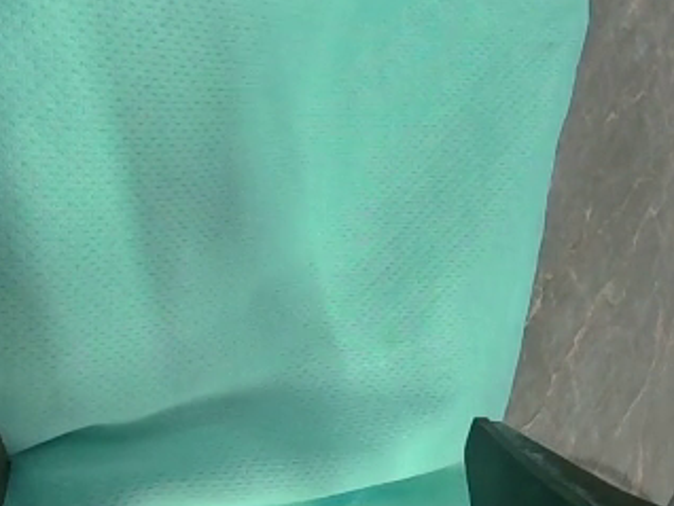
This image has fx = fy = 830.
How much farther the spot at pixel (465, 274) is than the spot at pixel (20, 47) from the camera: 83 mm.
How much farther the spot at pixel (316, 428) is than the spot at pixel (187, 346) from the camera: 24 mm.
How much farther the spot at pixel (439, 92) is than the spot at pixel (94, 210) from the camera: 56 mm.
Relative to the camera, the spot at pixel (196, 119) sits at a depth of 140 mm.
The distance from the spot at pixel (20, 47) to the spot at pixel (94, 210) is 27 mm.
